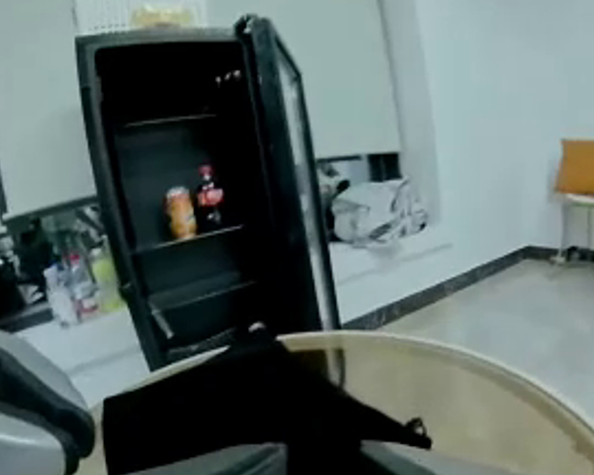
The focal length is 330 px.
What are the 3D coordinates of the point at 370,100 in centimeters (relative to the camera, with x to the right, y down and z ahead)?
(35.0, -67.9, 156.9)

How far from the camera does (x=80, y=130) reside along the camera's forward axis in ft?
3.431

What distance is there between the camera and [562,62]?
5.320 ft

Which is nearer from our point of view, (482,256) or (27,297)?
(27,297)

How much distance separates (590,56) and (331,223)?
1889mm

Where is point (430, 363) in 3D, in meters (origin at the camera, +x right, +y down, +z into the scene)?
(0.169, 0.159, 0.383)

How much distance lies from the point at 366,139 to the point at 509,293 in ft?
3.519

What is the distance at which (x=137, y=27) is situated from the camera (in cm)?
69.3

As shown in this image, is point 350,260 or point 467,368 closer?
point 467,368

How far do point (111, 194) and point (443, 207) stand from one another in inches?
56.28

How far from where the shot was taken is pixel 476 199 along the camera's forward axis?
167.4cm

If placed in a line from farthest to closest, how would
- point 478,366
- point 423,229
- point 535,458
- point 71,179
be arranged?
point 423,229 → point 71,179 → point 478,366 → point 535,458

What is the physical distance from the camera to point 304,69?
4.612ft

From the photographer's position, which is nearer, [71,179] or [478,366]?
[478,366]

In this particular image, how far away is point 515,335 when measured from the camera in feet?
3.689

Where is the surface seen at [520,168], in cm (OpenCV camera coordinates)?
(142.5, -48.1, 188.3)

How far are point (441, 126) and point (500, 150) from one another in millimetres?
559

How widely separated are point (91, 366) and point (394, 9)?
2012mm

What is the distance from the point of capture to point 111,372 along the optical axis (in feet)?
3.213

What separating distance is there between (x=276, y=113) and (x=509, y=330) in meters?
1.199

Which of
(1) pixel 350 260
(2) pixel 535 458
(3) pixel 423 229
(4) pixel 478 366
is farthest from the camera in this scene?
(3) pixel 423 229

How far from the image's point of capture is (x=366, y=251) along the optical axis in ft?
4.437

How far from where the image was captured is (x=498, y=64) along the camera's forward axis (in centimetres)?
172.3
